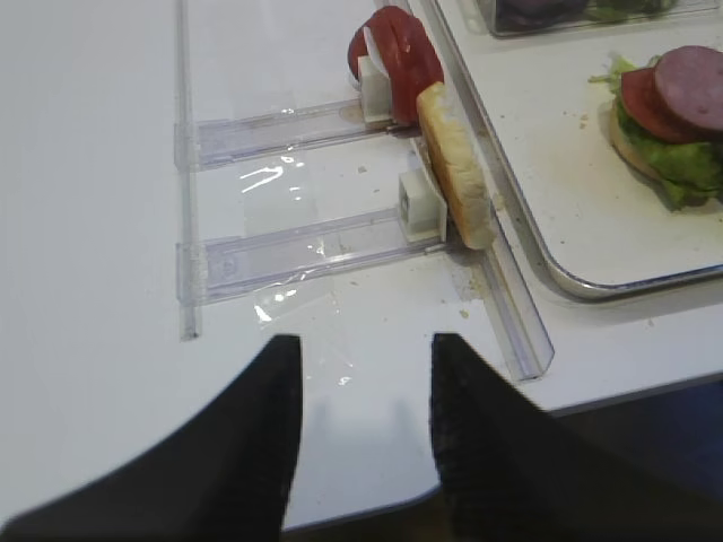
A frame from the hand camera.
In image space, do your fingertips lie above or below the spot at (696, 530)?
above
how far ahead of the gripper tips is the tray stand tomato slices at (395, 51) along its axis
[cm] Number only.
25.1
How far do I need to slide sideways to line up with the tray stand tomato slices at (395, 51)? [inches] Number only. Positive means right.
0.8
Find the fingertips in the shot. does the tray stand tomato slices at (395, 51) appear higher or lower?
higher
